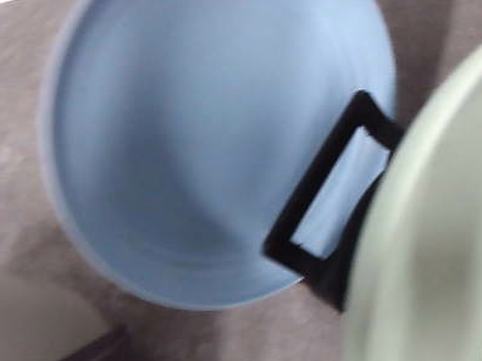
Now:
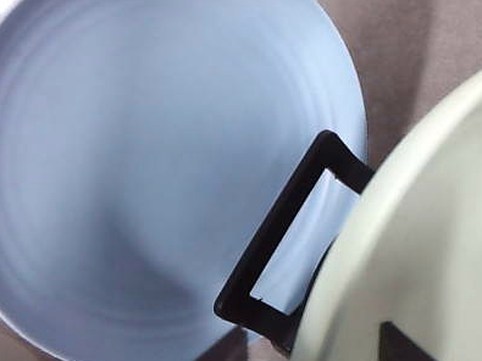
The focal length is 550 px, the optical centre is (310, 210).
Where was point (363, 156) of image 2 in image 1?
[392, 114]
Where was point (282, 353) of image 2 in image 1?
[317, 296]
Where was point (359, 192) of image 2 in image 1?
[390, 146]
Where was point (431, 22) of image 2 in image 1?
out of view
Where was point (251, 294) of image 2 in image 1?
[291, 241]
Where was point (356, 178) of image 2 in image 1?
[386, 134]
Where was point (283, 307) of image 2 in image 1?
[319, 253]
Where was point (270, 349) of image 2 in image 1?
[305, 293]
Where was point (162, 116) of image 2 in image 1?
[216, 78]
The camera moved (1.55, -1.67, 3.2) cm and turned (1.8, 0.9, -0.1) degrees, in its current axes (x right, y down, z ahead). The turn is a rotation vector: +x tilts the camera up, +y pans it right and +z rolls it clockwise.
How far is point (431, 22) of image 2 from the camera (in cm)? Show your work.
Match in image 1: out of view, so can't triangulate
Depth ≈ 36.0 cm
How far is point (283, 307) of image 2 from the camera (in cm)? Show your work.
Match in image 1: (319, 253)
Lens distortion: small
With the camera's turn undone = (319, 253) rotated by (-1.8, -0.9, 0.1) degrees = (310, 270)
Shift in y = 270 - 307 = -37 px
Pixels from centre = 270 - 210 = 60 px
Depth = (focal length * move down - pixels from centre * move ahead) / shift = (550 * (-1.67) - 60 * 3.2) / (-37) = (-918.5 - 192) / (-37) = -1110.5 / (-37) = 30.0 cm
